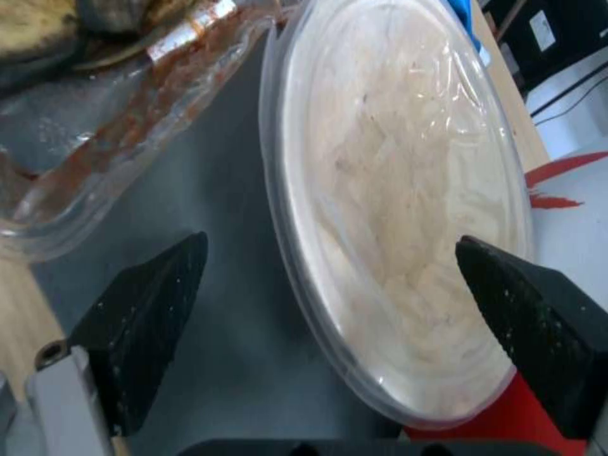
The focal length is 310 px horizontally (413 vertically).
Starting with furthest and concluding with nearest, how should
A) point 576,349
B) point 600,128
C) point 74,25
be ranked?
point 600,128, point 74,25, point 576,349

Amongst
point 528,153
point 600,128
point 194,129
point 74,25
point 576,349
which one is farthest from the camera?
point 600,128

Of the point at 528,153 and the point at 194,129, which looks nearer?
the point at 194,129

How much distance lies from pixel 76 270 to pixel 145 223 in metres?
0.026

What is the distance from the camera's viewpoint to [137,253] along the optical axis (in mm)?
119

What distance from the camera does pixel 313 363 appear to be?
0.149 meters

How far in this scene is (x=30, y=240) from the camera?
0.317 ft

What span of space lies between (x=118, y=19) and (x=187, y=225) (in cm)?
6.4

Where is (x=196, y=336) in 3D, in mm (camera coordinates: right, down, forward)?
(-42, 32, 122)

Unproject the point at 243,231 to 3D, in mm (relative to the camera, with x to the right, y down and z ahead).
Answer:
(-28, 1, 145)

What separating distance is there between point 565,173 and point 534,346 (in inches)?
6.12

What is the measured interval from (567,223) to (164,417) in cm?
19.9

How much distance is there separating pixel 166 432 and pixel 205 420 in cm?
1.4

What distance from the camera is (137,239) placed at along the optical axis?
119mm

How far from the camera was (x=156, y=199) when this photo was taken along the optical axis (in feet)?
0.415

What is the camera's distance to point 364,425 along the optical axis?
15.7cm

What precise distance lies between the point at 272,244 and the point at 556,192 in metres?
0.172

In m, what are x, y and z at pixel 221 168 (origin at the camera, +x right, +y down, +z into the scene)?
(-0.039, -0.021, 0.147)

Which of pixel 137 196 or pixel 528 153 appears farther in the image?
pixel 528 153

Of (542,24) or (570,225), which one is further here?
(542,24)

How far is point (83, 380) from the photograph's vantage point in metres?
0.062

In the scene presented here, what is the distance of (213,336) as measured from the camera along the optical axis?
0.125m

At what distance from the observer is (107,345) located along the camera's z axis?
67 millimetres
